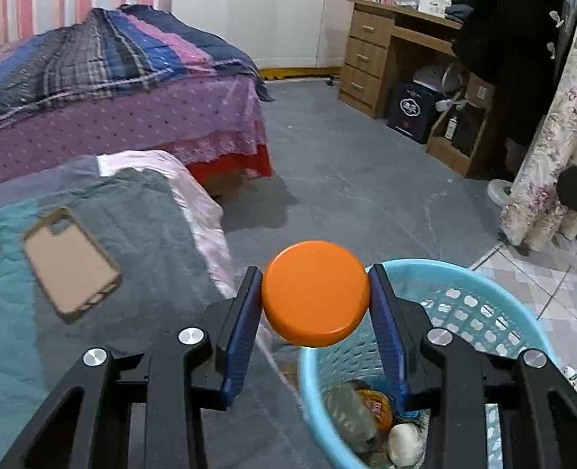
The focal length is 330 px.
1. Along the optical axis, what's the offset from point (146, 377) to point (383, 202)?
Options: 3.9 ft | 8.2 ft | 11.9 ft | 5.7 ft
3.9 ft
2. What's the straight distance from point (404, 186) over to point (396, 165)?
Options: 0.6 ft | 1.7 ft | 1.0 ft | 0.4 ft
0.6 ft
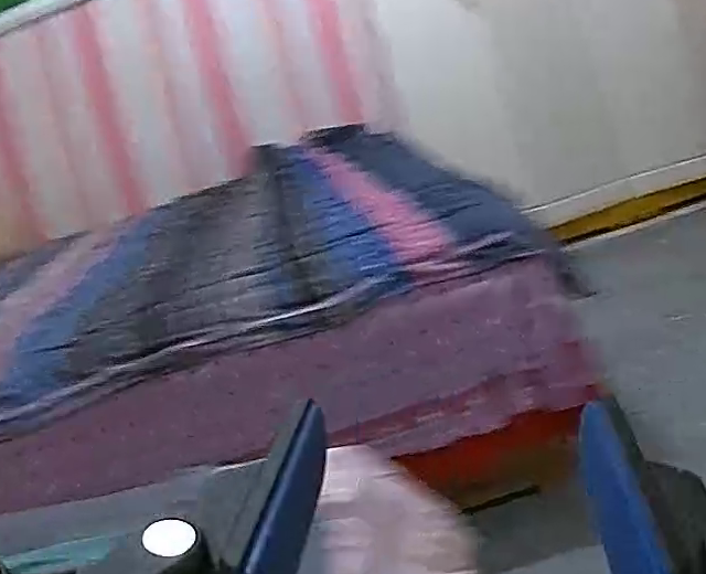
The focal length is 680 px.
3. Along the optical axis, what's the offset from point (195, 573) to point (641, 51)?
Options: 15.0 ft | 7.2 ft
7.2 ft
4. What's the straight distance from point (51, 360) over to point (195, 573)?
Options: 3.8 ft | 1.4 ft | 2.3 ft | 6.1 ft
3.8 ft
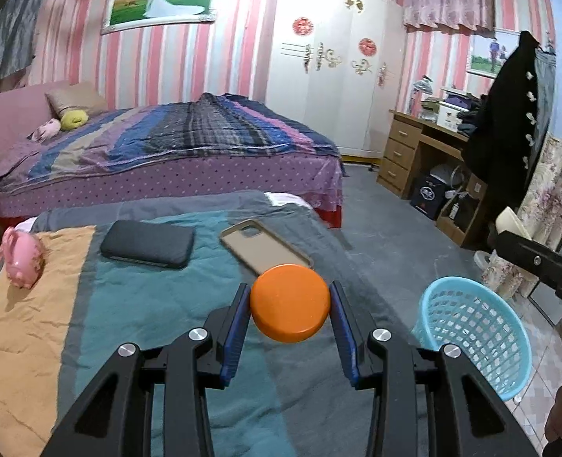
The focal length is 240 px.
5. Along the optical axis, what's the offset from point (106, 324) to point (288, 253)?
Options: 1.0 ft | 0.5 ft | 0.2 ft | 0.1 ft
0.5 ft
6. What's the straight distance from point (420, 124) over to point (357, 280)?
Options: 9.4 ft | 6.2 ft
6.2 ft
